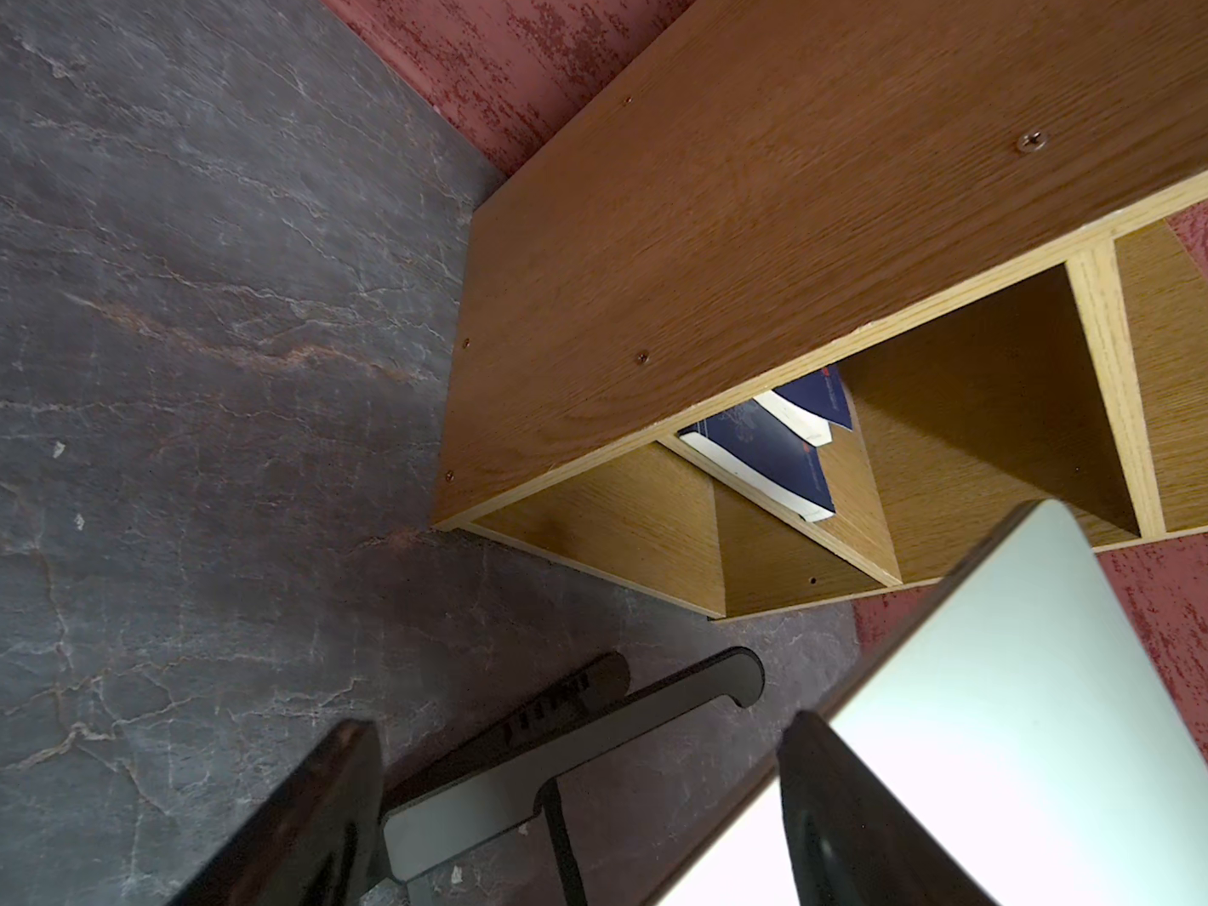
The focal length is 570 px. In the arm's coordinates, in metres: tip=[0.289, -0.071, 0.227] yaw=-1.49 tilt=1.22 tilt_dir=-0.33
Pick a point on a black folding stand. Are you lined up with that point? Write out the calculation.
Black folding stand: at (562, 732)
Where the gripper would land if lowered vertically: (162, 777)
Offset right in the picture ≈ 0.150 m
Offset up in the picture ≈ 0.019 m
Picture right, in the arm's axes = (cos(yaw), sin(yaw)) = (cos(-1.49), sin(-1.49)) = (0.081, -0.997)
Picture up, in the arm's axes = (-sin(yaw), cos(yaw)) = (0.997, 0.081)
Move = offset right * picture right + offset up * picture up = 0.150 * (0.081, -0.997) + 0.019 * (0.997, 0.081) = (0.031, -0.148) m
Goal = tip + move = (0.289, -0.071) + (0.031, -0.148) = (0.320, -0.219) m
Distance to move = sqrt(0.031^2 + (-0.148)^2) = 0.151 m
Lined up (within 0.02 m)? 0.151 >= 0.02, so no
